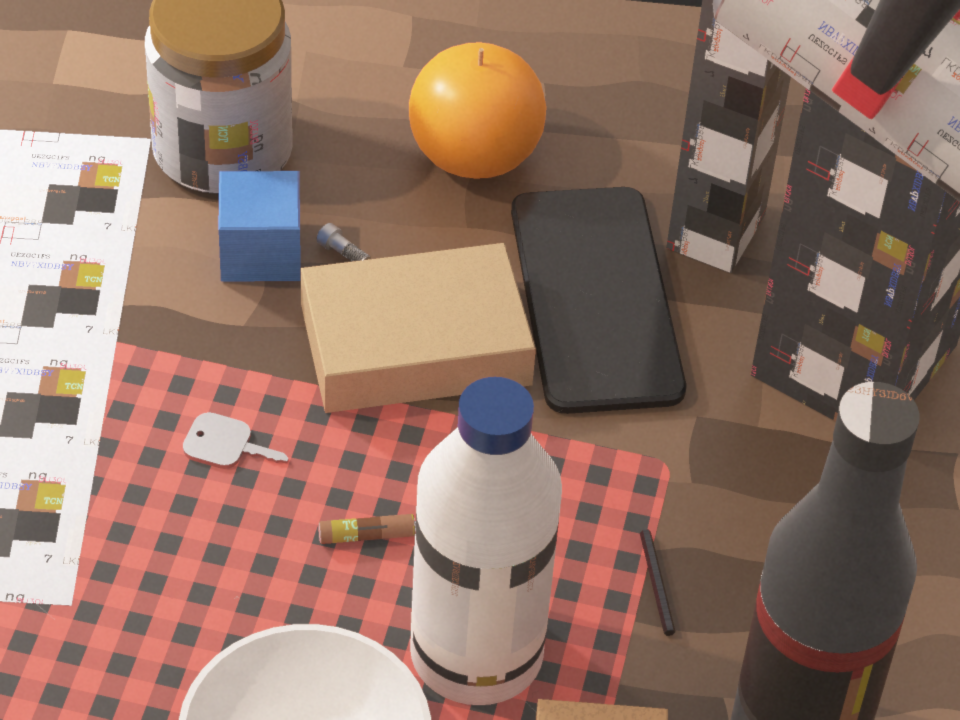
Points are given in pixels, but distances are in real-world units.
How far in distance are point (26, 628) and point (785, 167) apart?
0.475 meters

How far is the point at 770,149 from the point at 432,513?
0.330 meters

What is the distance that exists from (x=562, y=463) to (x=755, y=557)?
10.3cm

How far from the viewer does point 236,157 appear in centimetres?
134.2

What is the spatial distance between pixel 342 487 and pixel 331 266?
0.118 meters

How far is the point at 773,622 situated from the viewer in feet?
3.514

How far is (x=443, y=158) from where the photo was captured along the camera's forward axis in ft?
4.436

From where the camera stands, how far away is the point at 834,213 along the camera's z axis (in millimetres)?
1194

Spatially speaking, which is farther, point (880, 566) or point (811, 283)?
point (811, 283)

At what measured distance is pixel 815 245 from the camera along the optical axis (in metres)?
1.215

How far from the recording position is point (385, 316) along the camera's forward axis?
1280 millimetres

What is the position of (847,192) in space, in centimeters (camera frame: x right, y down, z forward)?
(16.3, -7.4, 118.1)

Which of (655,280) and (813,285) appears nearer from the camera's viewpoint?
(813,285)

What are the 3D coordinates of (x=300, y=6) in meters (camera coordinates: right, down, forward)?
(-0.099, -0.195, 1.462)

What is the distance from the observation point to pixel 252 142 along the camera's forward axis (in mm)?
1338

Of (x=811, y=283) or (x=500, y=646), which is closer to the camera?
(x=500, y=646)

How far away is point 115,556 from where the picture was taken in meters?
1.217
